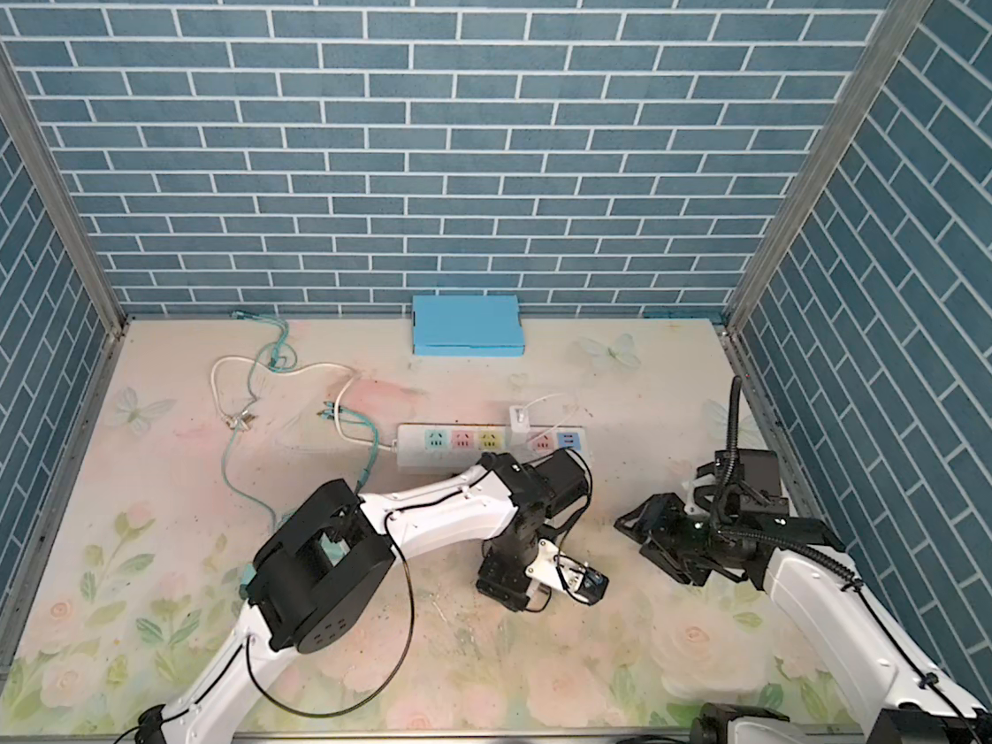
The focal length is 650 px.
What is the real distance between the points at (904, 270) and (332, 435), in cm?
84.1
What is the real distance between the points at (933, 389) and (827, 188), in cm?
37.3
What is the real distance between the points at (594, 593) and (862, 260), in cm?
62.4
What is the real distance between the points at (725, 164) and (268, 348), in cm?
82.6
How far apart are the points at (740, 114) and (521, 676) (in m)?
0.859
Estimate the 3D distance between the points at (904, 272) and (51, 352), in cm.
126.0
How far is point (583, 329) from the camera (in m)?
1.256
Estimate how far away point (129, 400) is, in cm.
112.0
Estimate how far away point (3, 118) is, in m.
0.933
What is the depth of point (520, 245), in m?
1.155
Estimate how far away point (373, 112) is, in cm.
96.3
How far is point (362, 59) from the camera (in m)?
0.903
